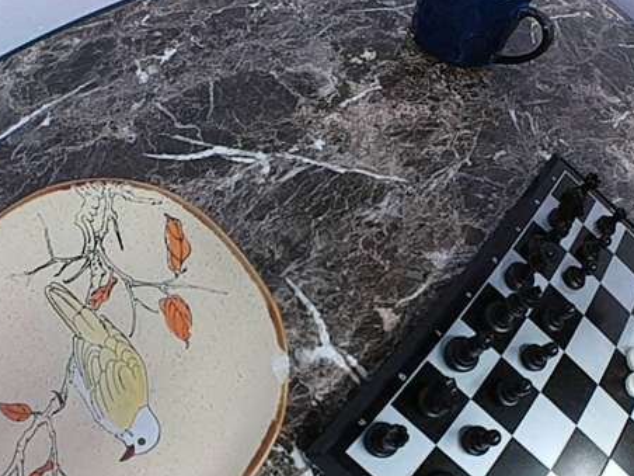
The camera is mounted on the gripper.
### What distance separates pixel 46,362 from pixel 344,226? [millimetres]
~187 millimetres

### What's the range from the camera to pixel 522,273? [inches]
~10.3 inches

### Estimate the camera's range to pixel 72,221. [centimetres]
~24.8 centimetres

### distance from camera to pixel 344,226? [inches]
~11.5 inches

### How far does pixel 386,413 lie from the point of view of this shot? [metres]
~0.224 metres

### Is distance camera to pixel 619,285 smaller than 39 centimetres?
yep

